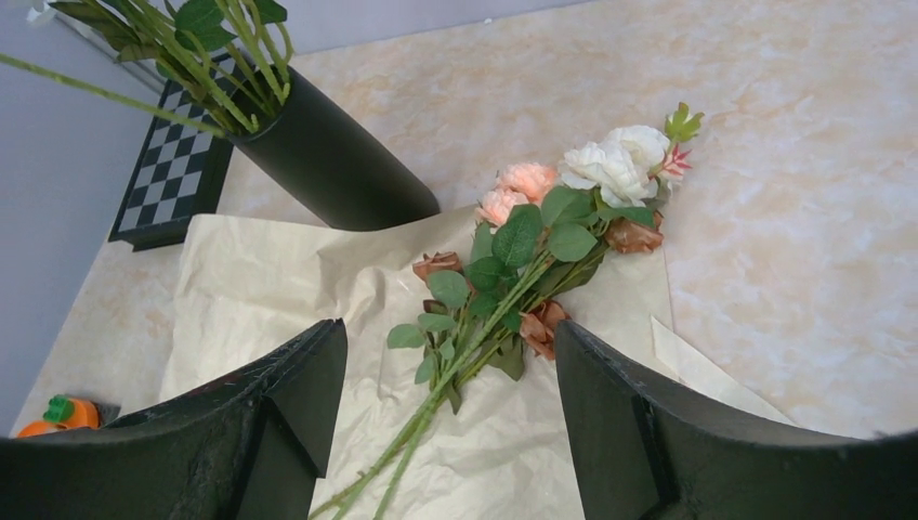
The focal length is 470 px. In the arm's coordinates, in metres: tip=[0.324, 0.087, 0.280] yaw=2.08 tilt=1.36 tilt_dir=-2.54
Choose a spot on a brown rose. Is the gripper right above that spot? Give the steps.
Brown rose: at (540, 322)
Where the gripper would land: (580, 431)
Error right in the picture ~ -0.017 m
Error up in the picture ~ 0.079 m
Picture right, in the arm's axes = (cos(yaw), sin(yaw)) = (cos(2.08), sin(2.08)) = (-0.487, 0.873)
Picture up, in the arm's axes = (-sin(yaw), cos(yaw)) = (-0.873, -0.487)
Move = error right * picture right + error up * picture up = -0.017 * (-0.487, 0.873) + 0.079 * (-0.873, -0.487) = (-0.061, -0.053) m
Target = tip + move = (0.324, 0.087) + (-0.061, -0.053) = (0.263, 0.034) m
Distance to move = sqrt((-0.061)**2 + (-0.053)**2) = 0.081 m
Lined up (within 0.02 m)? 0.081 >= 0.02, so no
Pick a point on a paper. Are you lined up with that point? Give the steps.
Paper: at (275, 275)
Where the gripper would land: (580, 431)
Error right in the picture ~ -0.280 m
Error up in the picture ~ 0.155 m
Picture right, in the arm's axes = (cos(yaw), sin(yaw)) = (cos(2.08), sin(2.08)) = (-0.487, 0.873)
Picture up, in the arm's axes = (-sin(yaw), cos(yaw)) = (-0.873, -0.487)
Move = error right * picture right + error up * picture up = -0.280 * (-0.487, 0.873) + 0.155 * (-0.873, -0.487) = (0.001, -0.320) m
Target = tip + move = (0.324, 0.087) + (0.001, -0.320) = (0.325, -0.233) m
Distance to move = sqrt(0.001**2 + (-0.320)**2) = 0.320 m
Lined up (within 0.02 m)? 0.320 >= 0.02, so no
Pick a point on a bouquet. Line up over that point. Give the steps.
Bouquet: at (572, 211)
Where the gripper would land: (580, 431)
Error right in the picture ~ 0.022 m
Error up in the picture ~ 0.157 m
Picture right, in the arm's axes = (cos(yaw), sin(yaw)) = (cos(2.08), sin(2.08)) = (-0.487, 0.873)
Picture up, in the arm's axes = (-sin(yaw), cos(yaw)) = (-0.873, -0.487)
Move = error right * picture right + error up * picture up = 0.022 * (-0.487, 0.873) + 0.157 * (-0.873, -0.487) = (-0.148, -0.057) m
Target = tip + move = (0.324, 0.087) + (-0.148, -0.057) = (0.176, 0.030) m
Distance to move = sqrt((-0.148)**2 + (-0.057)**2) = 0.159 m
Lined up to begin with (within 0.02 m)? 0.159 >= 0.02, so no
